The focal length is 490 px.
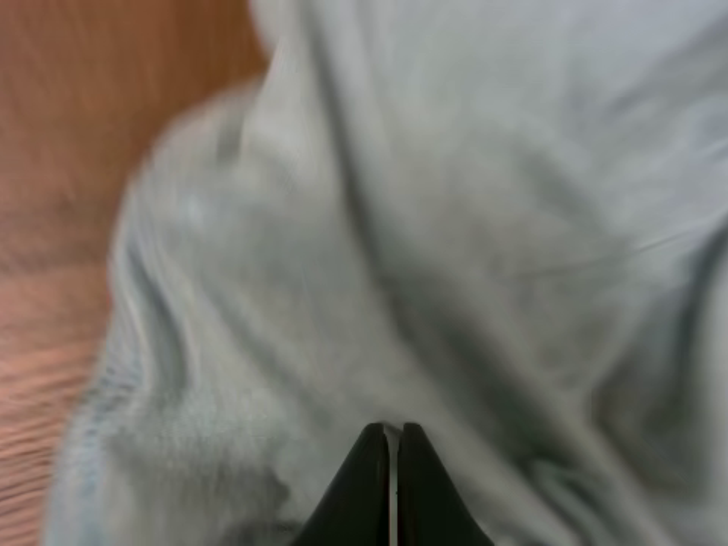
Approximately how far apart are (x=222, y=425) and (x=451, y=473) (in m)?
0.05

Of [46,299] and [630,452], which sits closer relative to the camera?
[46,299]

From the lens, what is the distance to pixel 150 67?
0.340 ft

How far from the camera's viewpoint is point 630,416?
129 mm

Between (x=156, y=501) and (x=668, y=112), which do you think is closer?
(x=156, y=501)

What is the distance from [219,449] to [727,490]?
14.1cm

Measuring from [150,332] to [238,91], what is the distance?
5.5 centimetres

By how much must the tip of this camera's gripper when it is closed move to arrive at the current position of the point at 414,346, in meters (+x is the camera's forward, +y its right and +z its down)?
(0.019, 0.006, -0.017)

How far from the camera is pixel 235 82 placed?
11.0cm

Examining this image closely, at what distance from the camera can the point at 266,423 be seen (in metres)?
0.10

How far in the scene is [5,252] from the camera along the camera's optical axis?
0.309 ft

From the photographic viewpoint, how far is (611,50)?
12.5 centimetres

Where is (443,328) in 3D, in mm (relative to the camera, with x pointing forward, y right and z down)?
(117, 19, 13)

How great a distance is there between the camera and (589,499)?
12.3 centimetres

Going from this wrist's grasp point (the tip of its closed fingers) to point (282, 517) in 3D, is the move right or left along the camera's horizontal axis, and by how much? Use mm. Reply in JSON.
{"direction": "left", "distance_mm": 22}

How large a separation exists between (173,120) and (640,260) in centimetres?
12.7

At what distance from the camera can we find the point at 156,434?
9.5cm

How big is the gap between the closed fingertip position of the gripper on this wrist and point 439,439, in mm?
23

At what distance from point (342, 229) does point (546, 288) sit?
0.06 metres

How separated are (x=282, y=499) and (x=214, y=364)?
3.1cm

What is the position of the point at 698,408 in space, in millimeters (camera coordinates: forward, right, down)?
(135, 97, 39)

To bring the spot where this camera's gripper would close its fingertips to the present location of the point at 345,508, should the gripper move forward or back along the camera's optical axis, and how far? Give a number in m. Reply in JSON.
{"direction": "back", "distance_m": 0.032}

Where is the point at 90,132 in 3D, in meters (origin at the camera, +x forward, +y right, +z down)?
(0.100, -0.053, -0.027)

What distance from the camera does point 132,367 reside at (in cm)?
9.6
